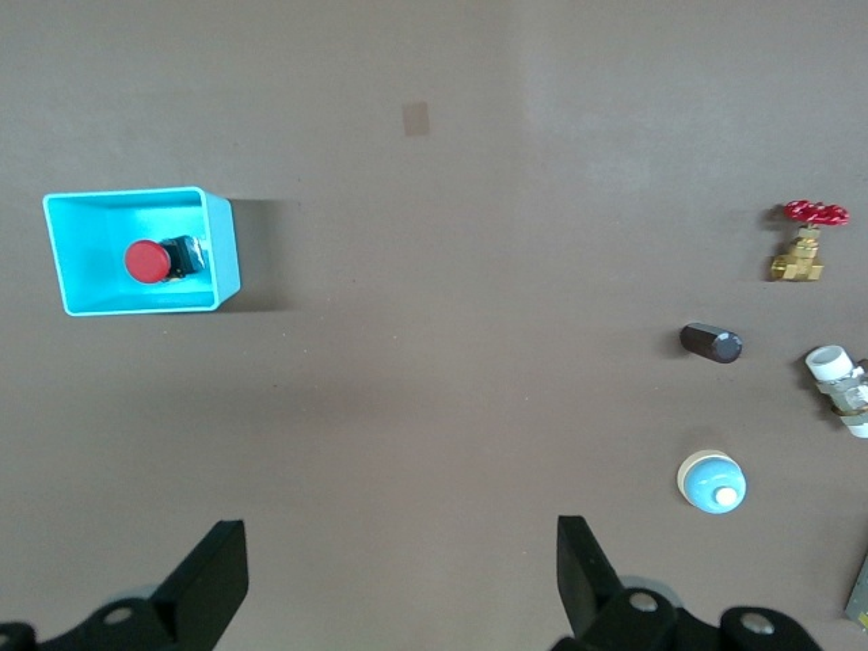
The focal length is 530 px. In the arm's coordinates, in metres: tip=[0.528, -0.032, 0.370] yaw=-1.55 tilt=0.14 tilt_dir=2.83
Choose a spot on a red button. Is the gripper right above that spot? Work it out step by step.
Red button: at (149, 263)
Going straight down, the gripper lands at: (445, 310)
Gap right in the image ≈ -0.254 m
Gap up in the image ≈ 0.058 m
Image right, in the arm's axes = (cos(yaw), sin(yaw)) = (cos(-1.55), sin(-1.55)) = (0.021, -1.000)
Image up, in the arm's axes = (-sin(yaw), cos(yaw)) = (1.000, 0.021)
Move = gap right · image right + gap up · image up = -0.254 · (0.021, -1.000) + 0.058 · (1.000, 0.021) = (0.053, 0.255) m
New position = tip + move = (0.528, -0.032) + (0.053, 0.255) = (0.581, 0.223) m
Length of the move = √(0.053² + 0.255²) = 0.260 m
Lined up (within 0.02 m)? 0.260 ≥ 0.02, so no
